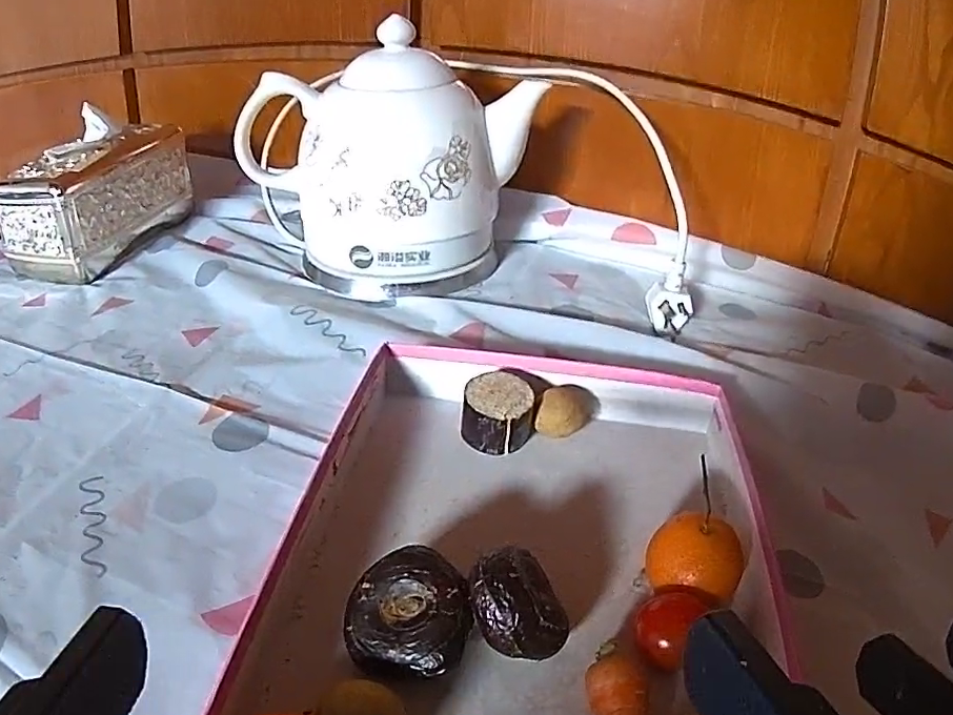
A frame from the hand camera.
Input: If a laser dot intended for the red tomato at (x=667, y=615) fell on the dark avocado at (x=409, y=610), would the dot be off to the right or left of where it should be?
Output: left
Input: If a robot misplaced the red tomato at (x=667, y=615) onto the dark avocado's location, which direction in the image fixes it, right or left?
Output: right
